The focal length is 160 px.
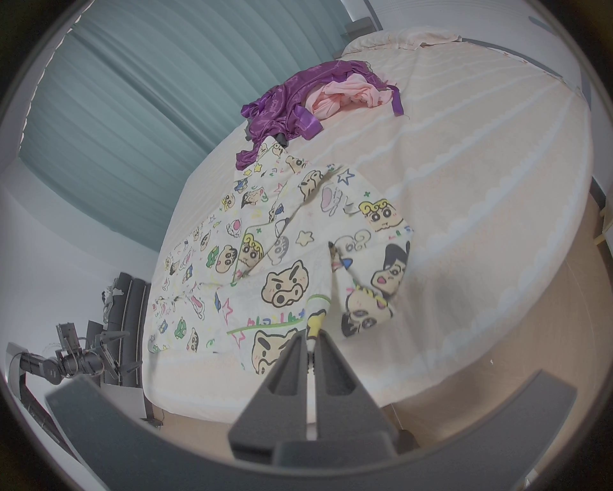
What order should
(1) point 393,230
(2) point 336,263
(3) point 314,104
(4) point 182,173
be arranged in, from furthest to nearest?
1. (4) point 182,173
2. (3) point 314,104
3. (1) point 393,230
4. (2) point 336,263

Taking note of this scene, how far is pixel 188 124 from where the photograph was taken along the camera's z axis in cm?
100.6

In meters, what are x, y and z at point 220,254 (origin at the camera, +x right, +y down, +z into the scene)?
(-0.155, 0.016, 0.276)

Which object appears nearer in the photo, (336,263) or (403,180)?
(336,263)

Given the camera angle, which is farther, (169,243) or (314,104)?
(169,243)

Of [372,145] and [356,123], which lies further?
[356,123]

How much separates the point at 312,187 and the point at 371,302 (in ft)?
0.534

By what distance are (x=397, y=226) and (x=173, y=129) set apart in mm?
1777

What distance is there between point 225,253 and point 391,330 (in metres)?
0.267

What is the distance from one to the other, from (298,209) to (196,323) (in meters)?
0.251

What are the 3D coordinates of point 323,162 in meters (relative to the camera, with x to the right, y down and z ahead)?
(0.029, -0.136, 0.254)

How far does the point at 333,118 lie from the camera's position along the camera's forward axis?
0.315 m

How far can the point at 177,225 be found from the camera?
0.613 m

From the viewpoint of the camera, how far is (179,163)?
121.4 centimetres

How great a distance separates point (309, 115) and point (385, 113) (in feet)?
0.508

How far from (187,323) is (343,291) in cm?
29.9

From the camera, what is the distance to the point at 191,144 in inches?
44.91

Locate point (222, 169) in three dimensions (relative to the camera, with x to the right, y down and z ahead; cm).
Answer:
(-33.2, -29.8, 57.1)

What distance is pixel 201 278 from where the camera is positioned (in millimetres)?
285

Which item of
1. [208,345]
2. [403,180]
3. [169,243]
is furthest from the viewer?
[169,243]

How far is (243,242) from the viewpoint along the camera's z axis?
229 mm

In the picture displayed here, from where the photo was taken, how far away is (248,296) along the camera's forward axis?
0.151 metres

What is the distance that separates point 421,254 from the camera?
0.126 metres
